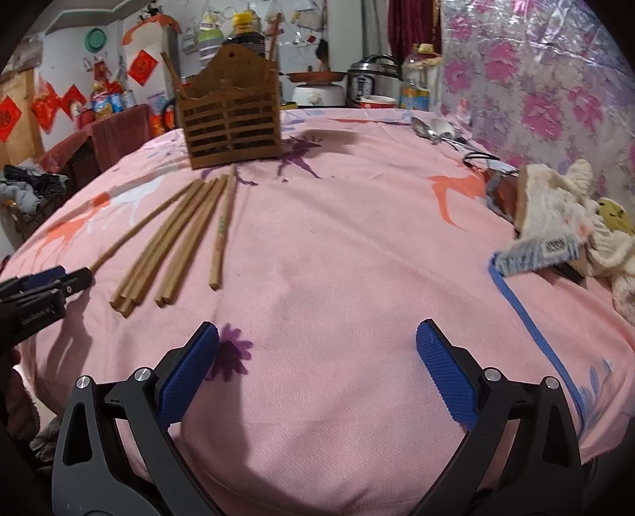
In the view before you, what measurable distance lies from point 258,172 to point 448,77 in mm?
695

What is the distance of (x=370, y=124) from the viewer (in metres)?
0.519

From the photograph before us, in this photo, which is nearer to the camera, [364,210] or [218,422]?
[218,422]

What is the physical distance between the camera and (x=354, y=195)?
22.5 cm

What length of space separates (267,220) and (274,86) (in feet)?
0.675

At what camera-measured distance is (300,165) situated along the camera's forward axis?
29.8 centimetres

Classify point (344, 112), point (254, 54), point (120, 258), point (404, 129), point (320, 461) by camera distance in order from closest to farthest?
point (320, 461) → point (120, 258) → point (254, 54) → point (404, 129) → point (344, 112)

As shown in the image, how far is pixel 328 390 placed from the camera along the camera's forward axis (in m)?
0.093

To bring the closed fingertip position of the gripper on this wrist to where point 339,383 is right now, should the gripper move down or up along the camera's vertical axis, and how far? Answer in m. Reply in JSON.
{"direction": "down", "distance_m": 0.020}

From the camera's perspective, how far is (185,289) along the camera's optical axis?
5.62 inches

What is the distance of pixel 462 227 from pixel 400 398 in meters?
0.157

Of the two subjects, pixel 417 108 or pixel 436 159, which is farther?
pixel 417 108

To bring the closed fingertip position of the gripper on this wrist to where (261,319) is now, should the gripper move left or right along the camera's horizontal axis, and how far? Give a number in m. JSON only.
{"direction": "left", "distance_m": 0.031}

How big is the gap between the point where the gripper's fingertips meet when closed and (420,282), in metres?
0.066

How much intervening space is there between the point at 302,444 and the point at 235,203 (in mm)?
214

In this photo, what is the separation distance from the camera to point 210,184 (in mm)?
271

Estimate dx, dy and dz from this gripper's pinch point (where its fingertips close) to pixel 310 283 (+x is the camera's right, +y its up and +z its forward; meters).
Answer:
(-0.005, 0.019, 0.015)

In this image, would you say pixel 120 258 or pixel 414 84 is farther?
pixel 414 84

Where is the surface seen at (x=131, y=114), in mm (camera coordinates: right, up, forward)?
(-1543, 1163, 1329)

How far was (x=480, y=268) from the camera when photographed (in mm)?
145

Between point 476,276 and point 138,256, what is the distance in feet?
0.868

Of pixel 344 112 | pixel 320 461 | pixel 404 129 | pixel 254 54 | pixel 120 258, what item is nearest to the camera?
pixel 320 461

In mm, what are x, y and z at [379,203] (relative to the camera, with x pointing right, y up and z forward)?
(56, 46, 213)

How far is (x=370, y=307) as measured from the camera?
12.8cm

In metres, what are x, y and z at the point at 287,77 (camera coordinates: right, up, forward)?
(-0.124, 0.729, 0.809)

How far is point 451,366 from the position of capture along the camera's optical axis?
7.1 centimetres

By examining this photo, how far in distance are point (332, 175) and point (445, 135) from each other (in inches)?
15.11
